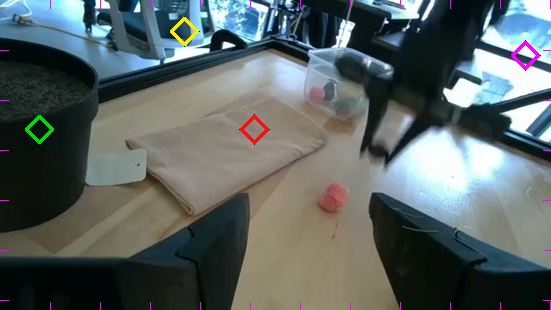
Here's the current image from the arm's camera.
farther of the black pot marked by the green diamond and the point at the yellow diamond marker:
The point at the yellow diamond marker.
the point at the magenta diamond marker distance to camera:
262.7 centimeters.
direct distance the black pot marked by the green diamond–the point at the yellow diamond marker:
163.5 centimeters.
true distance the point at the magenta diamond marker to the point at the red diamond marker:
341.9 centimeters.
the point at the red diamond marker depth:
36.7 centimeters.
